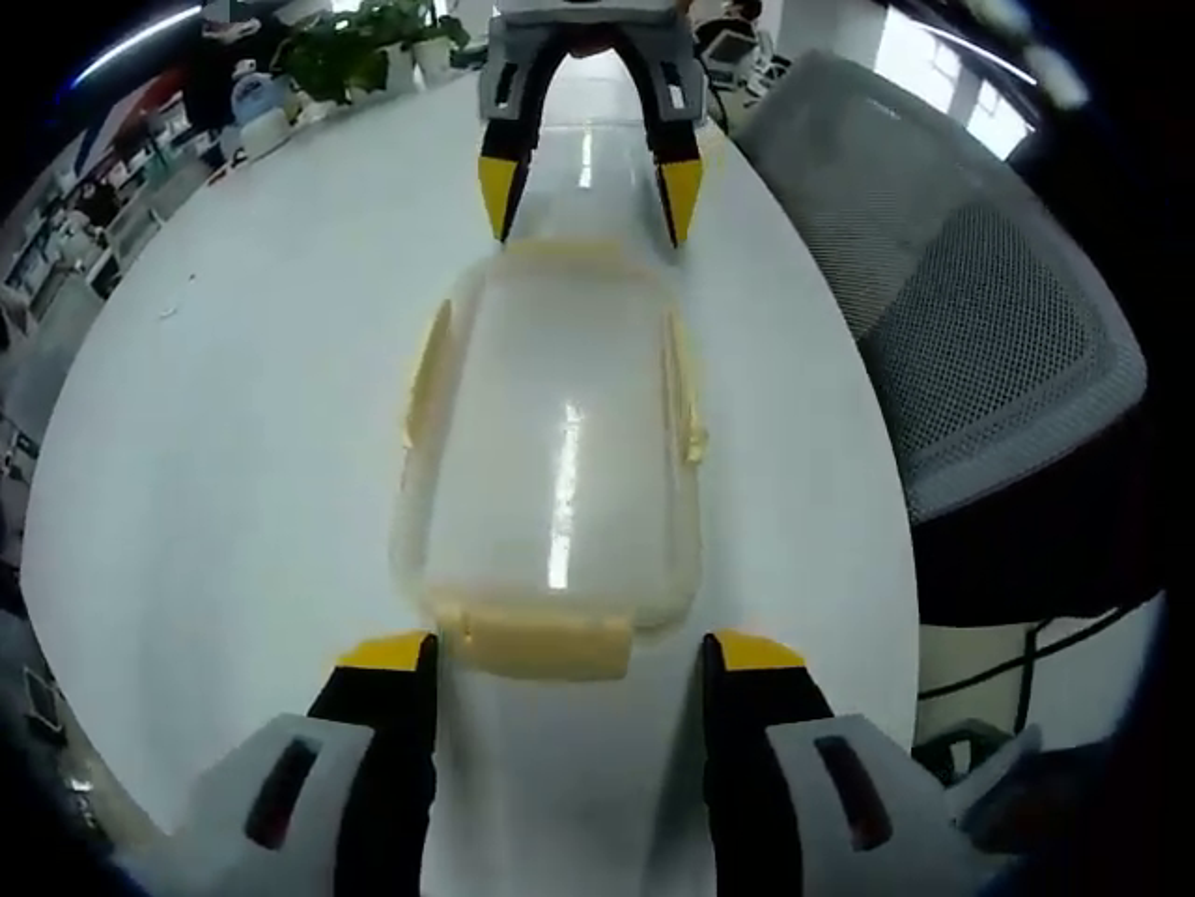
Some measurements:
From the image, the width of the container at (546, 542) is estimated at twelve centimetres.
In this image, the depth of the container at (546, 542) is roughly fourteen centimetres.
